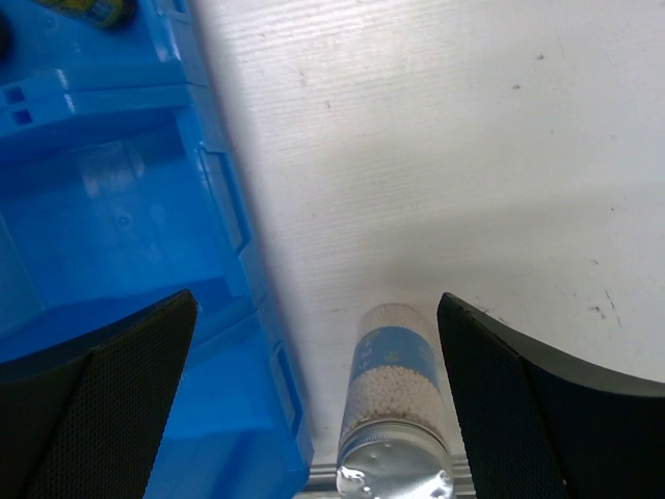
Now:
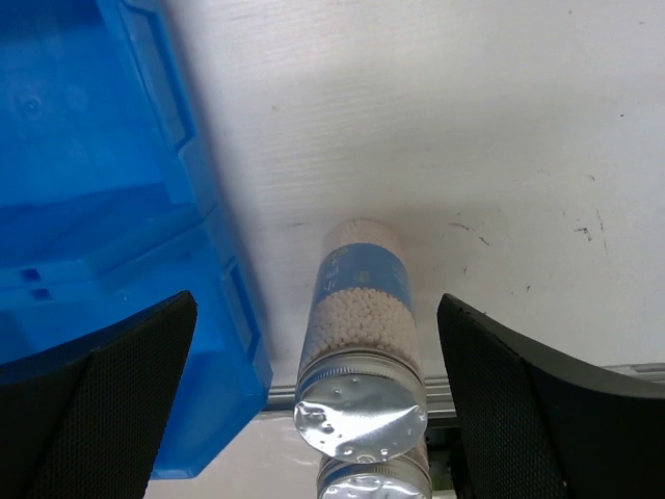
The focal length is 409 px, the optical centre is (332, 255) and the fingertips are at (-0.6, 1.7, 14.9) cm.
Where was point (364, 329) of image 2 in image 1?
[394, 402]
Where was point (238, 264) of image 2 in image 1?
[284, 347]
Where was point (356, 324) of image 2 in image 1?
[388, 398]
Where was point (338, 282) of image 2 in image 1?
[371, 361]
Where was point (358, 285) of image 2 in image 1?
[389, 363]
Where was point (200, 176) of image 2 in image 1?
[254, 272]
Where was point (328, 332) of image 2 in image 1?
[364, 405]
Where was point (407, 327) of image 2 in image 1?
[433, 401]
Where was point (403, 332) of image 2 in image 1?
[429, 405]
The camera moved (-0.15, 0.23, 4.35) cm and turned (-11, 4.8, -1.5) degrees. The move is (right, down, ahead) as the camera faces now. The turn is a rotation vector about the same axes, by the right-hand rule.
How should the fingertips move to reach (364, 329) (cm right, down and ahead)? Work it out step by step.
Same point in image 1: (394, 402)
Lens distortion: small, but the parallax is too slight for a reliable depth
Depth: about 18.1 cm
Right of the camera = (x - centre x) * depth / focal length = (364 - 332) * 18.1 / 409 = 1.4 cm
Down from the camera = (y - centre y) * depth / focal length = (329 - 255) * 18.1 / 409 = 3.3 cm
From the fingertips = (right, down, depth) - fingertips = (1.4, 3.3, 18.1) - (-0.6, 1.7, 14.9) = (2.0, 1.6, 3.2) cm
Between the fingers? no
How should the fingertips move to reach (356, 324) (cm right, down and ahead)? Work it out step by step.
Same point in image 1: (388, 398)
Lens distortion: small
Without the rotation = (388, 398) rotated by (11, -4.8, 1.5) degrees = (349, 315)
Shift in y = 315 - 324 = -9 px, too small to triangulate
Depth: about 18.4 cm
Right of the camera = (x - centre x) * depth / focal length = (356 - 332) * 18.4 / 409 = 1.1 cm
Down from the camera = (y - centre y) * depth / focal length = (324 - 255) * 18.4 / 409 = 3.1 cm
From the fingertips = (right, down, depth) - fingertips = (1.1, 3.1, 18.4) - (-0.6, 1.7, 14.9) = (1.7, 1.4, 3.5) cm
Between the fingers? no
